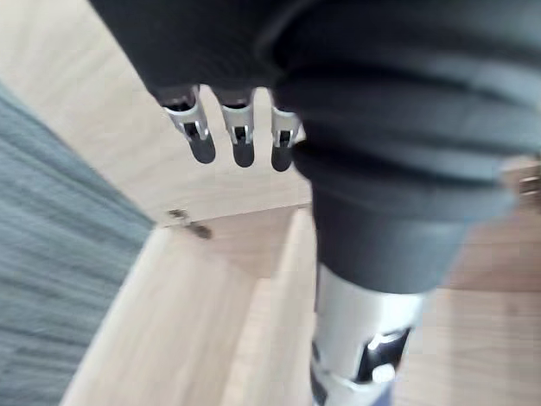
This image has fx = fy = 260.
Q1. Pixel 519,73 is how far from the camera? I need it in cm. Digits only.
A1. 4.8

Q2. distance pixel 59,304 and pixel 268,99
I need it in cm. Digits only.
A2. 56.2

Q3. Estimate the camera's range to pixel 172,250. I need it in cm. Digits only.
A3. 61.6

